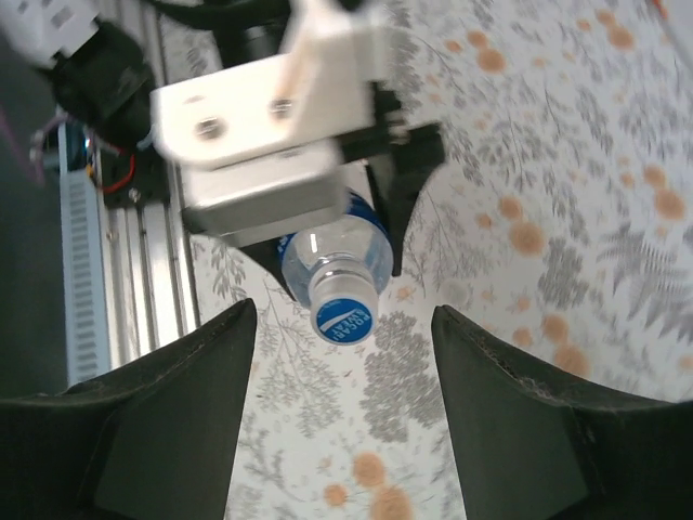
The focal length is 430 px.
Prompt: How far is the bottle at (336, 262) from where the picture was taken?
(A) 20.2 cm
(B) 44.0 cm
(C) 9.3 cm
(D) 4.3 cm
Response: (A) 20.2 cm

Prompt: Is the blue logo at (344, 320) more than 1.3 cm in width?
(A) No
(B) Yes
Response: (B) Yes

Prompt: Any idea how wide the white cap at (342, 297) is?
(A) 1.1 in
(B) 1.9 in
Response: (A) 1.1 in

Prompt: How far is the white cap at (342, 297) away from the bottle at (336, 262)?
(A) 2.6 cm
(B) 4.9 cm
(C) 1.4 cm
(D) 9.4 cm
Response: (A) 2.6 cm

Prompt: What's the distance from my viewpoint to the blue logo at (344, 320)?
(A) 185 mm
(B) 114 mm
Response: (A) 185 mm

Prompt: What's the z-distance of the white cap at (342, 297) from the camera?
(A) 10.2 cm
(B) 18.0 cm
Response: (B) 18.0 cm

